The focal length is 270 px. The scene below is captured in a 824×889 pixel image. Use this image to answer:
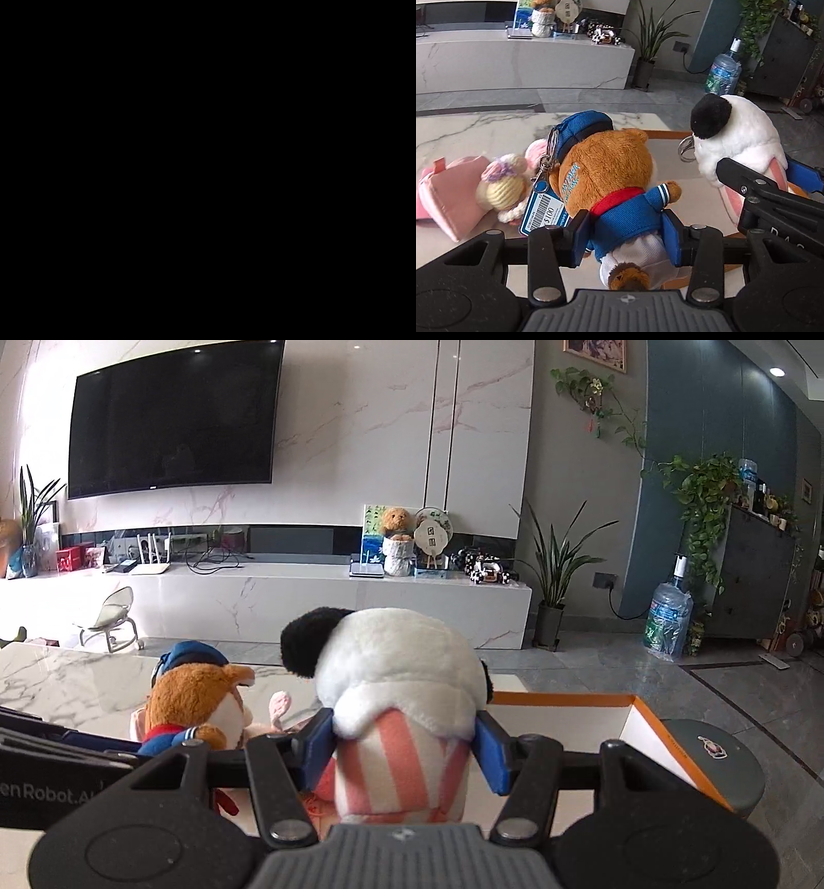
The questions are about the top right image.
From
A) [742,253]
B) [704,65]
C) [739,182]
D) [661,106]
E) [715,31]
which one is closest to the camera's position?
[742,253]

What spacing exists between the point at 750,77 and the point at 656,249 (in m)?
2.589

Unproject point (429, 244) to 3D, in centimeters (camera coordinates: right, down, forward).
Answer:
(-24.9, 10.5, 27.7)

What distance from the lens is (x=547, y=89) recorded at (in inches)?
61.45

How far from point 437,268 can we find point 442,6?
1.765m

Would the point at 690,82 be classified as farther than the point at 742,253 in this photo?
Yes

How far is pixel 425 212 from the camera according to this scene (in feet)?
0.939

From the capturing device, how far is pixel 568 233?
10.8 centimetres

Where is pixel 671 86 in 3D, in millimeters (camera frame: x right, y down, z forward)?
(423, -642, 2114)

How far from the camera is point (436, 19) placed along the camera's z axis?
117.1cm

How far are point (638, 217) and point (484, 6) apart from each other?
1.726 metres

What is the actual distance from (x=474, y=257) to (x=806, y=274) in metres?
0.106

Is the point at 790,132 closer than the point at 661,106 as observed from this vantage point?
No

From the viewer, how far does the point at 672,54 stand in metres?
2.132

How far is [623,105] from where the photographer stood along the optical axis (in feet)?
5.378

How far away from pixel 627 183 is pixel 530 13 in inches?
64.69

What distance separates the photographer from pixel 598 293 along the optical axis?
63 mm

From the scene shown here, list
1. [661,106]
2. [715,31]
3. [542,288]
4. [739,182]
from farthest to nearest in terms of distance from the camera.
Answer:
1. [715,31]
2. [661,106]
3. [739,182]
4. [542,288]

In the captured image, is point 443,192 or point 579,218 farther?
point 443,192

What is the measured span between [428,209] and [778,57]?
292.6 cm

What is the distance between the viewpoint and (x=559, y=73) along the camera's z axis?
1535 millimetres

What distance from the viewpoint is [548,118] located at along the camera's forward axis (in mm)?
571

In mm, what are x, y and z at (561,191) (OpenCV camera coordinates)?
(-32, 14, 149)
